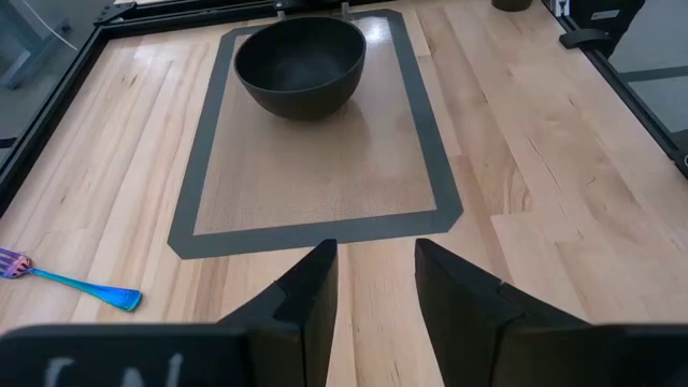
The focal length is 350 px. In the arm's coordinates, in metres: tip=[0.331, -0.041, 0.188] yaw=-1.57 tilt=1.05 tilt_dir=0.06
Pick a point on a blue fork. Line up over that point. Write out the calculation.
Blue fork: at (70, 282)
Where the gripper would land: below the picture
Offset right in the picture ≈ -0.294 m
Offset up in the picture ≈ 0.091 m
Picture right, in the arm's axes = (cos(yaw), sin(yaw)) = (cos(-1.57), sin(-1.57)) = (0.001, -1.000)
Picture up, in the arm's axes = (-sin(yaw), cos(yaw)) = (1.000, 0.001)
Move = offset right * picture right + offset up * picture up = -0.294 * (0.001, -1.000) + 0.091 * (1.000, 0.001) = (0.091, 0.294) m
New position = tip + move = (0.331, -0.041) + (0.091, 0.294) = (0.422, 0.253) m
Length of the move = sqrt(0.091^2 + 0.294^2) = 0.308 m
Lined up before the move (within 0.02 m)? 0.308 >= 0.02, so no
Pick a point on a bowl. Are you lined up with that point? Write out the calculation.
Bowl: at (301, 65)
Where the gripper would land: below the picture
Offset right in the picture ≈ -0.086 m
Offset up in the picture ≈ 0.367 m
Picture right, in the arm's axes = (cos(yaw), sin(yaw)) = (cos(-1.57), sin(-1.57)) = (0.001, -1.000)
Picture up, in the arm's axes = (-sin(yaw), cos(yaw)) = (1.000, 0.001)
Move = offset right * picture right + offset up * picture up = -0.086 * (0.001, -1.000) + 0.367 * (1.000, 0.001) = (0.367, 0.086) m
New position = tip + move = (0.331, -0.041) + (0.367, 0.086) = (0.698, 0.045) m
Length of the move = sqrt(0.367^2 + 0.086^2) = 0.377 m
Lined up (within 0.02 m)? 0.377 >= 0.02, so no
